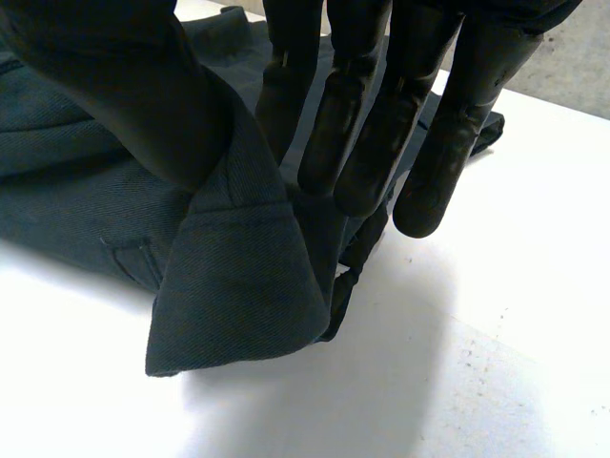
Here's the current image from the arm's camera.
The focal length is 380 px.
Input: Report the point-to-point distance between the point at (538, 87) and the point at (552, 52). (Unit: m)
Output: 0.049 m
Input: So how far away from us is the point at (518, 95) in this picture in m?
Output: 0.557 m
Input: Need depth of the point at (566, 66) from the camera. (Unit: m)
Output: 0.533 m
